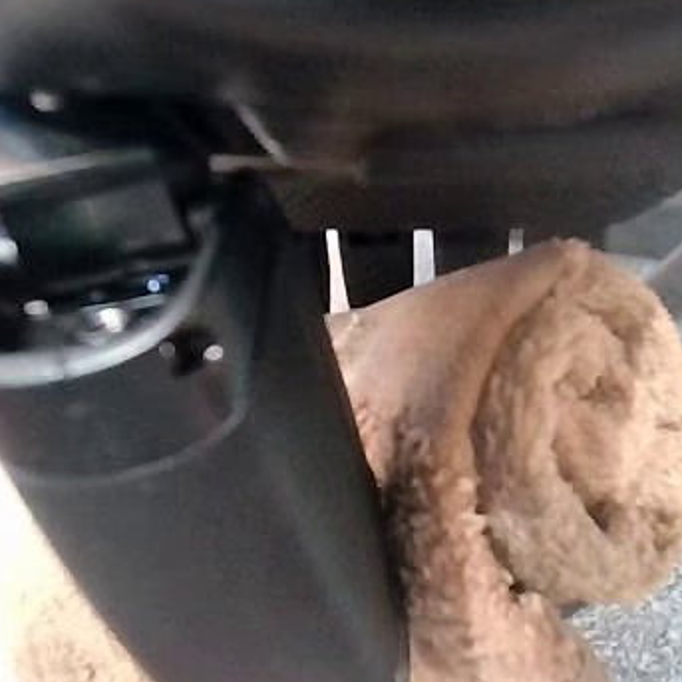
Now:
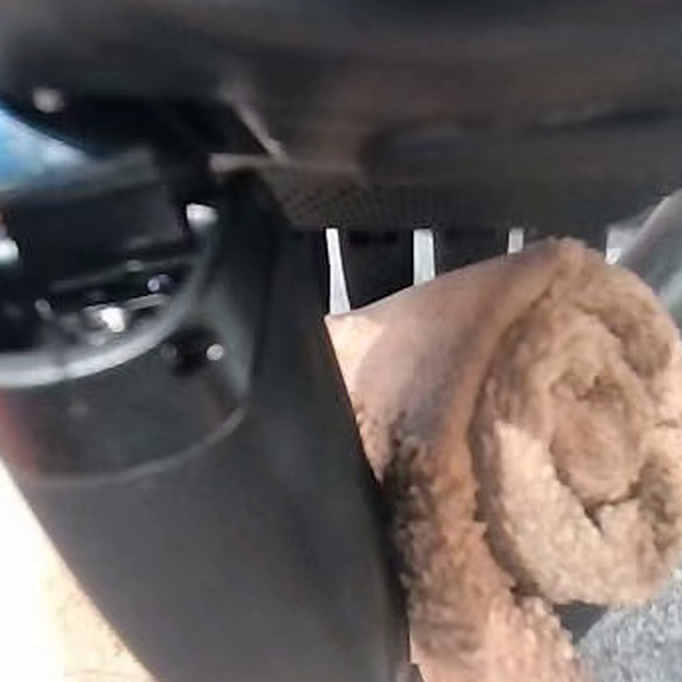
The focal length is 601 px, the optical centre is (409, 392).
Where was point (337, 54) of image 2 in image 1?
on the gripper
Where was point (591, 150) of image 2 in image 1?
on the gripper
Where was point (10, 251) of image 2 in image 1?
on the gripper
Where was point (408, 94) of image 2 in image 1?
on the gripper
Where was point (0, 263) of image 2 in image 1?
on the gripper
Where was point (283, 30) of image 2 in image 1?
on the gripper
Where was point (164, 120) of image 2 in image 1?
on the gripper
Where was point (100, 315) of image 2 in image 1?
on the gripper
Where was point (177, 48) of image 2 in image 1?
on the gripper
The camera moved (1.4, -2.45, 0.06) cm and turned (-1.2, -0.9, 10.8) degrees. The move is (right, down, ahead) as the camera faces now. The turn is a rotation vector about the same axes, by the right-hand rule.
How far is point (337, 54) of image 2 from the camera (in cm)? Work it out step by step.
Match in image 1: it moves with the camera, so can't triangulate
Depth ≈ 4.9 cm
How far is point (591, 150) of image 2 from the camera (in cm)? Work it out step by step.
Match in image 1: it moves with the camera, so can't triangulate
Depth ≈ 6.0 cm
